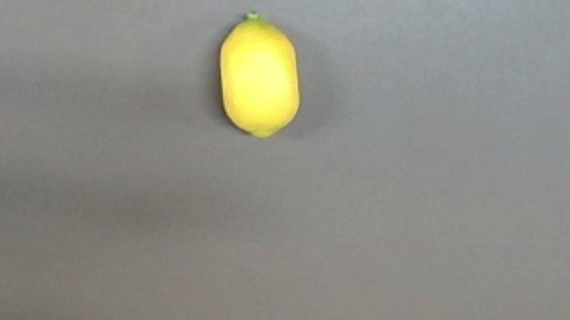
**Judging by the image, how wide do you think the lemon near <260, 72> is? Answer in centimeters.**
Approximately 5.4 cm.

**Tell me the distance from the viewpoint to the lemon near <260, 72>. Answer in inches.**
The camera is 19.8 in from the lemon near <260, 72>.

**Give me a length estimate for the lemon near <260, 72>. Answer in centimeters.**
It measures roughly 9.1 cm.

